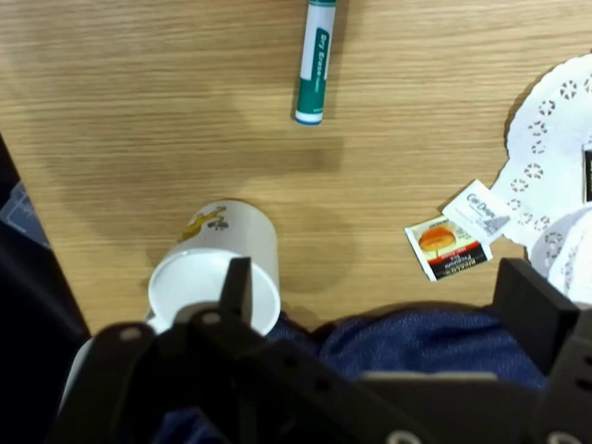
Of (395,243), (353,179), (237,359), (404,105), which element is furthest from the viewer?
(395,243)

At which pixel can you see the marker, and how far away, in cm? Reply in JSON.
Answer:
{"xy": [316, 68], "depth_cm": 29.8}

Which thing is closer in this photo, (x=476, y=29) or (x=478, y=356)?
(x=476, y=29)

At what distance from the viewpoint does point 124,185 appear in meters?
0.375

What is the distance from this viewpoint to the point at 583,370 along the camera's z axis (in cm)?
9.0

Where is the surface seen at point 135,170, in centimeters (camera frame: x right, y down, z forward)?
(-13.1, -4.2, 36.7)

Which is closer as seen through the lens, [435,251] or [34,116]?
[34,116]

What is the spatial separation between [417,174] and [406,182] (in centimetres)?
1.1

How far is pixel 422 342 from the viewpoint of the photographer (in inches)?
16.68

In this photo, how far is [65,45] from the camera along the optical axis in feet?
1.039

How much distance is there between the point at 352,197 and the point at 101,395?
30.4 centimetres

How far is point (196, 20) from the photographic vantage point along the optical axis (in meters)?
0.305

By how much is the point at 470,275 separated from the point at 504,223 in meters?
0.060

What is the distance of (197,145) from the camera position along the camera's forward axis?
35.4 centimetres

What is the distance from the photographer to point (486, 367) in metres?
0.419

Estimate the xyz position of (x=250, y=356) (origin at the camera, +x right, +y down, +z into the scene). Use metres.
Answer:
(-0.009, 0.028, 0.093)

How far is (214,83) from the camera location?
0.328 m

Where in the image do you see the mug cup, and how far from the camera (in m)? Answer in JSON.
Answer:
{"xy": [243, 230], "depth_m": 0.333}

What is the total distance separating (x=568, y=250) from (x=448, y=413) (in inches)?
13.77
